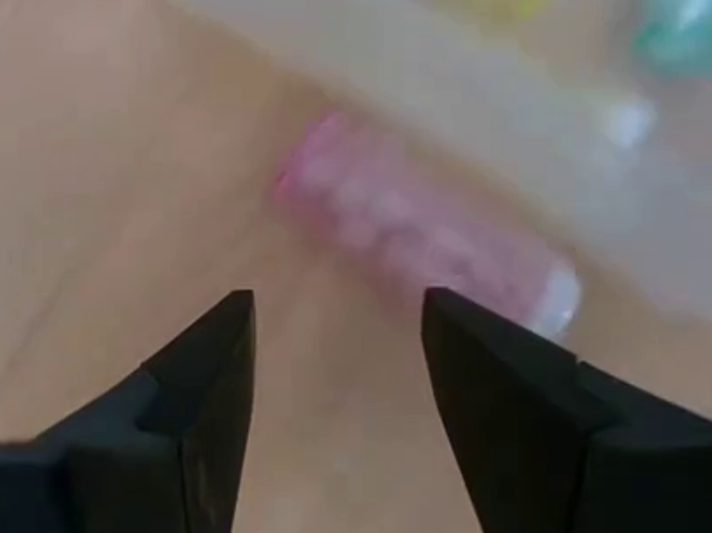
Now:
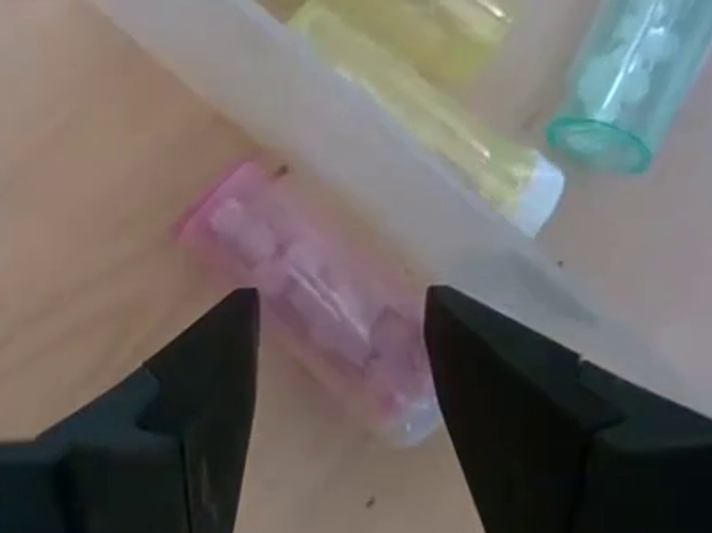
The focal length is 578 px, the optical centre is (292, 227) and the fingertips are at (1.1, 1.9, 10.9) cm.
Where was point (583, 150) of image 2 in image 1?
[674, 56]
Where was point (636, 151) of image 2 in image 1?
out of view
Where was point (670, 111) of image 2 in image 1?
out of view
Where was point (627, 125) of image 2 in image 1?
out of view
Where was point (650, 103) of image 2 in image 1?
out of view
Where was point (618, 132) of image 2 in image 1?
[711, 32]
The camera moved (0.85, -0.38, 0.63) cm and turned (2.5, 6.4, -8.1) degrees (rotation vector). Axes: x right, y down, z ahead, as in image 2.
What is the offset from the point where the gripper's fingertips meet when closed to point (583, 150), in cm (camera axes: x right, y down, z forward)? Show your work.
In image 1: (674, 56)
Lens distortion: small, but the parallax is too slight for a reliable depth
Estimated depth ≈ 13.5 cm
Right of the camera = (x − centre x) × depth ÷ focal length = (583 − 292) × 13.5 ÷ 578 = 6.8 cm
Down from the camera = (y − centre y) × depth ÷ focal length = (150 − 227) × 13.5 ÷ 578 = -1.8 cm
Offset = (right, down, depth) − fingertips = (6.8, -1.8, 13.5) − (1.1, 1.9, 10.9) = (5.7, -3.7, 2.6) cm
Between the fingers? no
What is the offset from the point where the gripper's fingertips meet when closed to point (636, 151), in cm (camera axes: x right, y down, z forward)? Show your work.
In image 1: out of view, so can't triangulate
Estimated depth ≈ 12.9 cm
Right of the camera = (x − centre x) × depth ÷ focal length = (636 − 292) × 12.9 ÷ 578 = 7.7 cm
Down from the camera = (y − centre y) × depth ÷ focal length = (151 − 227) × 12.9 ÷ 578 = -1.7 cm
Offset = (right, down, depth) − fingertips = (7.7, -1.7, 12.9) − (1.1, 1.9, 10.9) = (6.6, -3.6, 2.0) cm
Between the fingers? no
